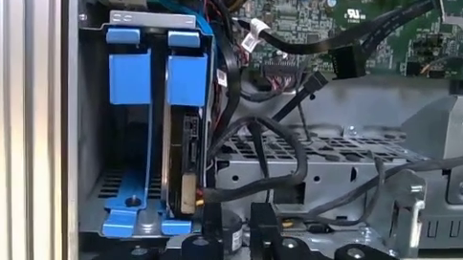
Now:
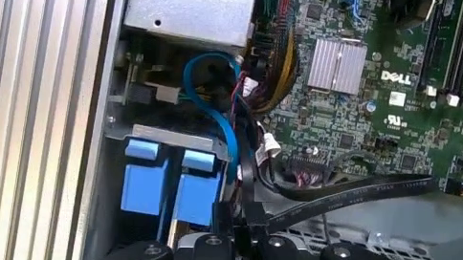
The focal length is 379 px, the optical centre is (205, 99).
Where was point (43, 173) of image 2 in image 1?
[9, 125]
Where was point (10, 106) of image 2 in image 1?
out of view
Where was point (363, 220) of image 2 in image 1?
[336, 117]
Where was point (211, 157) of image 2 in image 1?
[196, 34]
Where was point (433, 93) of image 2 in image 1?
out of view
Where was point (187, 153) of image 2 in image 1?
[171, 33]
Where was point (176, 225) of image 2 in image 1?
[170, 116]
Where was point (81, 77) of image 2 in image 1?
[34, 16]
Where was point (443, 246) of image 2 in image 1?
[412, 119]
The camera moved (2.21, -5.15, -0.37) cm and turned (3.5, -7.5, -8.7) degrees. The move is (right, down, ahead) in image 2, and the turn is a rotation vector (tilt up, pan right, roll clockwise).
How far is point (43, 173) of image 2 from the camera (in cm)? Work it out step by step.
In image 1: (9, 125)
Lens distortion: small
With the camera's turn undone = (9, 125) rotated by (-3.5, 7.5, 8.7) degrees = (64, 121)
Disparity in y = 121 − 173 = -52 px
Pixels from centre = 121 − 99 = 22 px
Depth = (focal length × move down − pixels from centre × move ahead) / disparity = (379 × (-5.15) − 22 × (-0.37)) / (-52) = (-1951.85 − (-8.14)) / (-52) = -1943.71 / (-52) = 37.4 cm
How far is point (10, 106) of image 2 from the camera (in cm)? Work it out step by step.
In image 1: out of view, so can't triangulate
Depth by eye ≈ 36.7 cm
